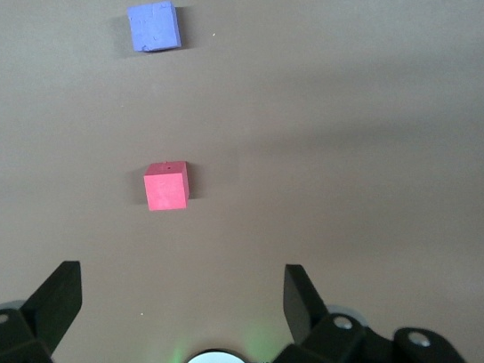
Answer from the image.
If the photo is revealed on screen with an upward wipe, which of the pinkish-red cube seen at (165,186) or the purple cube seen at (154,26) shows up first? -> the pinkish-red cube
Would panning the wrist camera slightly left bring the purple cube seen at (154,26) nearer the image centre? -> yes
